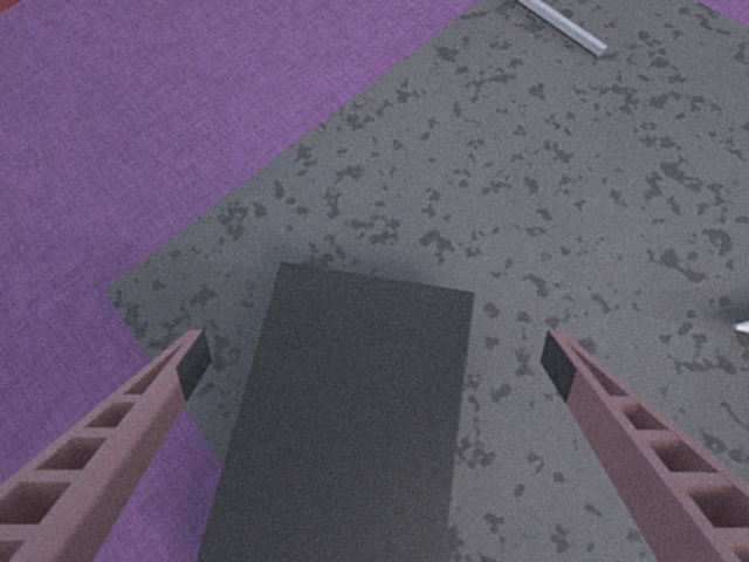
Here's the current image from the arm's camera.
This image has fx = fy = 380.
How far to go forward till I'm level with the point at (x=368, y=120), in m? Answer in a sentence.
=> The fingertips would draw even with the point at (x=368, y=120) after a forward move of 0.126 m.
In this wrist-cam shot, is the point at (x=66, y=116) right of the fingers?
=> no
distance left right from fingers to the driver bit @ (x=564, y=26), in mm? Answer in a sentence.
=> I need to move sideways to line up with the driver bit @ (x=564, y=26), and the move is 100 mm right.
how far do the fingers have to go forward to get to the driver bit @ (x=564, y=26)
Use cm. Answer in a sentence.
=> Depth-wise, along the approach, the driver bit @ (x=564, y=26) lies in front of the fingers by 15.3 cm.
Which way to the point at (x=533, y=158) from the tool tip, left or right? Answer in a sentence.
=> To center on the point at (x=533, y=158), the arm must translate right.
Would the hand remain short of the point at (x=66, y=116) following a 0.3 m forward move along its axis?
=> no
